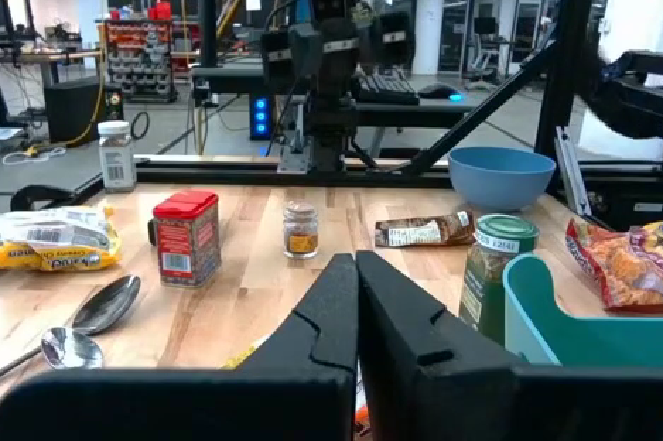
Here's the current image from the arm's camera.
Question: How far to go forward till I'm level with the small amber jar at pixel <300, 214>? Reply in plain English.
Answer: In the gripper's forward direction, the gap from the tips to the small amber jar at pixel <300, 214> measures 37.4 cm.

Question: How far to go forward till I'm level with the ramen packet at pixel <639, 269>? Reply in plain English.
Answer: In the gripper's forward direction, the gap from the tips to the ramen packet at pixel <639, 269> measures 27.8 cm.

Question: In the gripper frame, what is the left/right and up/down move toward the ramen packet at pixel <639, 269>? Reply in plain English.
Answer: The alignment correction needed for the ramen packet at pixel <639, 269> in the gripper's frame is 29.7 cm right and 15.7 cm down.

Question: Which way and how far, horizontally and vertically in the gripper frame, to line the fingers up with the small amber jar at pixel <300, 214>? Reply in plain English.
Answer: The in-plane displacement from the gripper axis to the small amber jar at pixel <300, 214> amounts to 2.2 cm left and 14.2 cm down.

